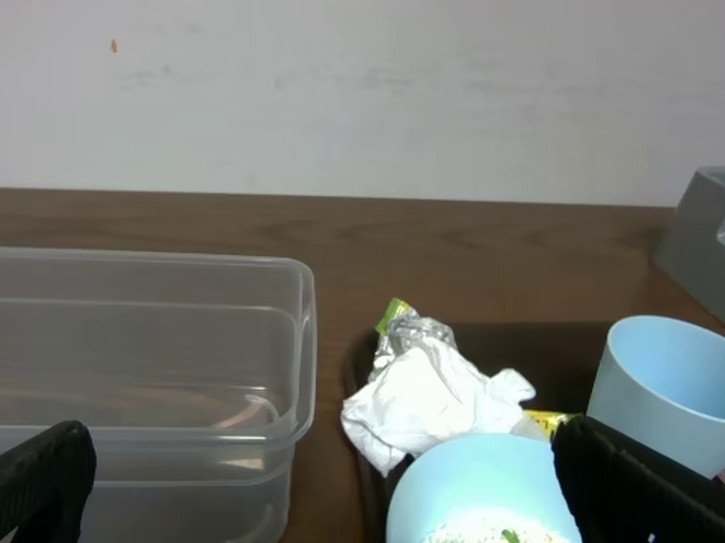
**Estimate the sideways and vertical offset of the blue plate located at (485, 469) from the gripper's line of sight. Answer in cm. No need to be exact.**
8 to the right, 12 down

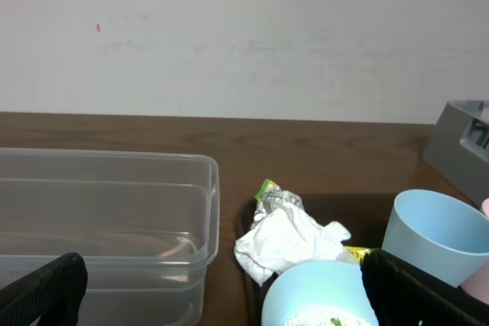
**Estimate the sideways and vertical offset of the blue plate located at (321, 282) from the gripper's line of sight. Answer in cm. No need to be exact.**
8 to the right, 12 down

